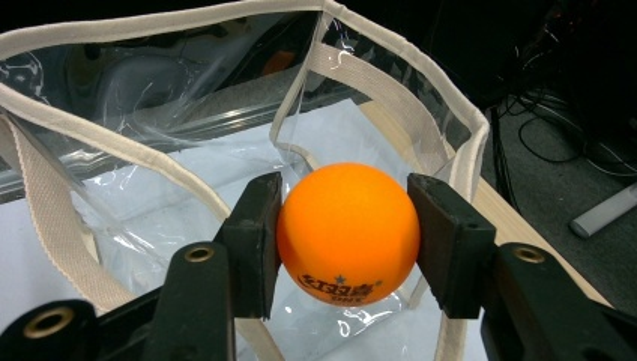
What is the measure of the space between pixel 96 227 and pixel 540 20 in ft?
5.552

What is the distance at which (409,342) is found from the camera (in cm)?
28.5

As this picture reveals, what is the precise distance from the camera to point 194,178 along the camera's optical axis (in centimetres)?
14.9

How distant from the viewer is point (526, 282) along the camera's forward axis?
0.060 metres

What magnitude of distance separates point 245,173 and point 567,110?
1.752 metres

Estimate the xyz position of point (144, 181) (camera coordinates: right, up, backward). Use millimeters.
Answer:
(-187, 0, -353)

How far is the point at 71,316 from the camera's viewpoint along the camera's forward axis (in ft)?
0.186

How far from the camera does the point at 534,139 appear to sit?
1418mm

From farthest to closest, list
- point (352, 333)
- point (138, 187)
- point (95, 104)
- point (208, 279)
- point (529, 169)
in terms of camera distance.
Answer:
point (529, 169)
point (138, 187)
point (352, 333)
point (95, 104)
point (208, 279)

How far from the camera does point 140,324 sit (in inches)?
2.63

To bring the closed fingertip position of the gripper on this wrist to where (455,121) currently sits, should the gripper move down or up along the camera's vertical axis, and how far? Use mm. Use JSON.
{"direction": "up", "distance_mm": 41}

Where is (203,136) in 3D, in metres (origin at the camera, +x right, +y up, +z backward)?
(-0.134, 0.053, -0.383)

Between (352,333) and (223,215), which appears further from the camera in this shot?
(352,333)

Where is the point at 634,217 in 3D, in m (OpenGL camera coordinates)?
(1.193, -0.136, -1.218)

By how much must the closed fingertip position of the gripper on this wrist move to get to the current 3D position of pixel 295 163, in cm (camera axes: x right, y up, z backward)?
(-3.5, 3.0, -27.9)

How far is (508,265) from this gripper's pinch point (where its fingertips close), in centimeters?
5.6

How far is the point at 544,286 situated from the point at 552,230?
1357 mm

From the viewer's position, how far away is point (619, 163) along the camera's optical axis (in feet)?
4.402

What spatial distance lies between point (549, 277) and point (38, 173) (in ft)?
0.718

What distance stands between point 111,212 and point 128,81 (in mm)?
172

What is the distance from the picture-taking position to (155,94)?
234 mm

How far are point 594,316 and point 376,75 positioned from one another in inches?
9.75

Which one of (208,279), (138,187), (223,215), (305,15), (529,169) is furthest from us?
(529,169)

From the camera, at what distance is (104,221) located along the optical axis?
1.049ft

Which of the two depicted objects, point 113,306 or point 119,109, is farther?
point 119,109

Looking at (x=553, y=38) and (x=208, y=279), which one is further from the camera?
(x=553, y=38)

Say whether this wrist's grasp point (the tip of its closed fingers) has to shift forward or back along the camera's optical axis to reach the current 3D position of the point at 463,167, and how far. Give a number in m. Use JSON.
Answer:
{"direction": "forward", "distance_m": 0.035}
